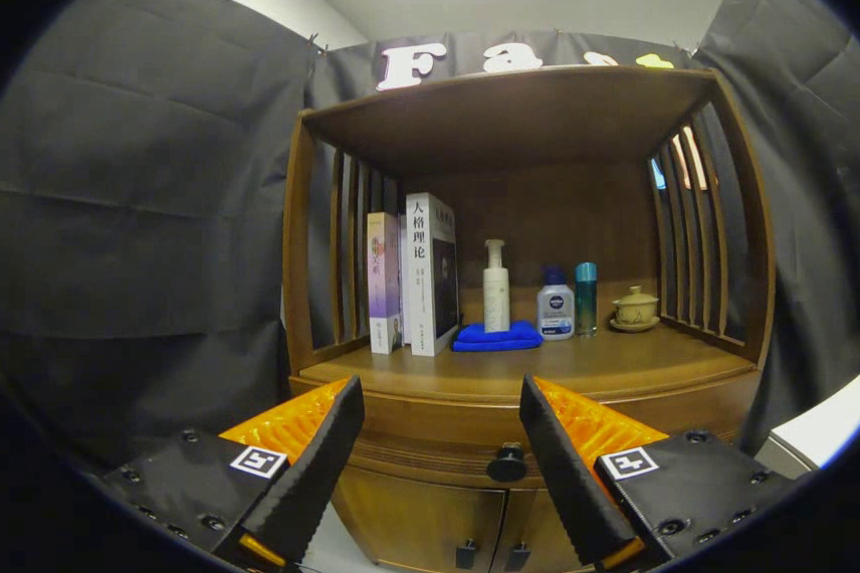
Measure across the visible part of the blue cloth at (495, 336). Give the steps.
Physical size: about 12.4 cm
Endpoints: (455, 339), (539, 333)
Size in pixels = sqrt((539 - 455)^2 + (339 - 333)^2) = 84 px
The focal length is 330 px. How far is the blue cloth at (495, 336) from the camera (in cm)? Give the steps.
Distance from the camera = focal length * physical size / size in pixels = 330 * 12.4 / 84 = 48.7 cm
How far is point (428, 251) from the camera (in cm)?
45.9
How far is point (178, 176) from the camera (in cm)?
63.8
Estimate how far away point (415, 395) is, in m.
0.310
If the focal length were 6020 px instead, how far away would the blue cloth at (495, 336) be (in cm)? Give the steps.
Distance from the camera = focal length * physical size / size in pixels = 6020 * 12.4 / 84 = 888.7 cm
